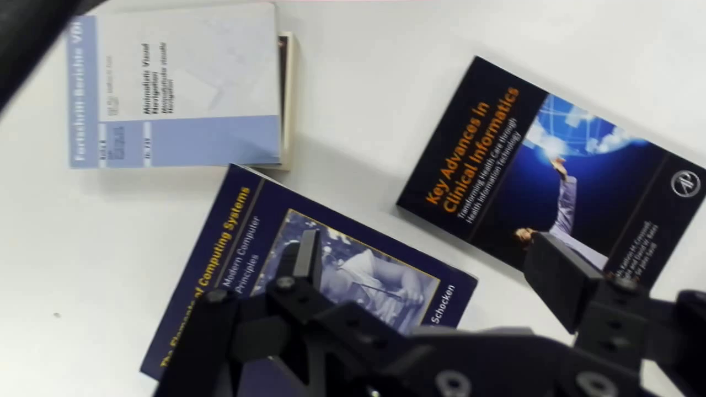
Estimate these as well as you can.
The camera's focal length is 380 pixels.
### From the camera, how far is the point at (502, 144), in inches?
Somewhere near 13.4 in.

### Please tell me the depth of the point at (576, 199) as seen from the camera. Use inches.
13.1 in.

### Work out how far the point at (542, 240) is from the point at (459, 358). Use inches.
3.4 in or so.

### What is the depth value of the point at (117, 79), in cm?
Around 35.9 cm.

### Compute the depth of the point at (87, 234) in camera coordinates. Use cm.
39.6 cm, roughly.

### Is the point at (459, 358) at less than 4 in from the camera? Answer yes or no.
yes

